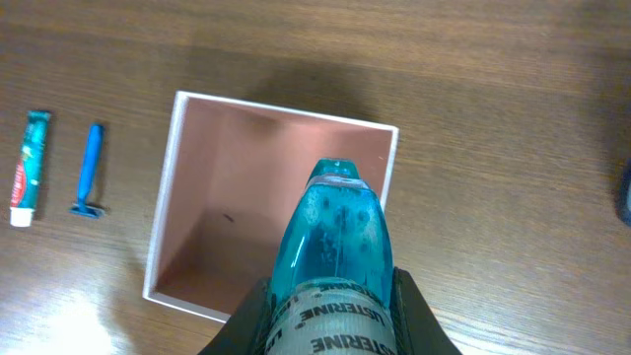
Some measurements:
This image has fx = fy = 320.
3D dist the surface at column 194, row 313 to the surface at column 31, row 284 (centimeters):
29.8
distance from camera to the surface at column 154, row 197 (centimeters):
38.7
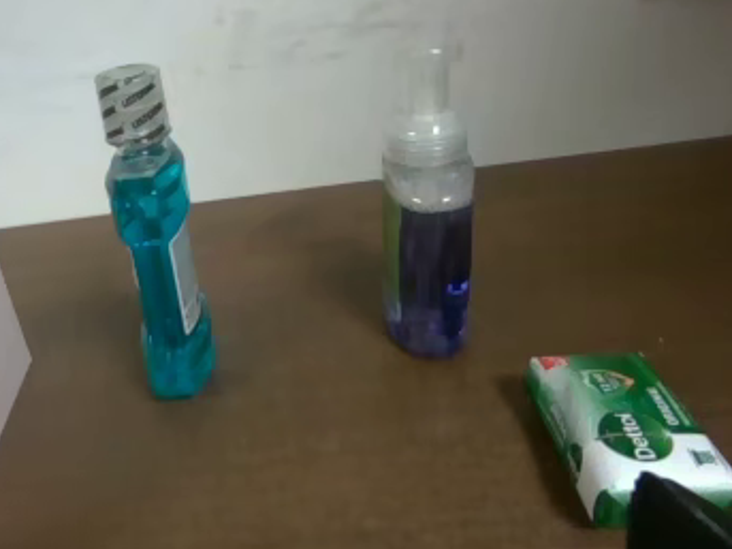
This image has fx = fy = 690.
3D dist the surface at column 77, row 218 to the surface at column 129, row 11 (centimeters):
19.0
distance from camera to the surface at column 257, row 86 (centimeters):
57.0
